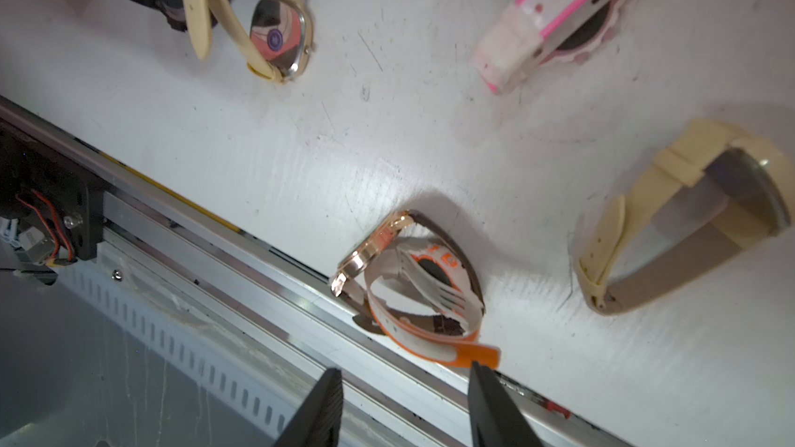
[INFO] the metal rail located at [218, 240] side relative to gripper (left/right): left
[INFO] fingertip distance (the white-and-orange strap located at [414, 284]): 2.2 inches
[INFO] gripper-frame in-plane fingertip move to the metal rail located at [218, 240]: 5.3 inches left / 1.2 inches down
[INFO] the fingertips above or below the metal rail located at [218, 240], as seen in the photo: below
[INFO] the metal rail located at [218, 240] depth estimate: 8.5 inches
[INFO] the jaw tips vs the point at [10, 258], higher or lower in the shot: lower
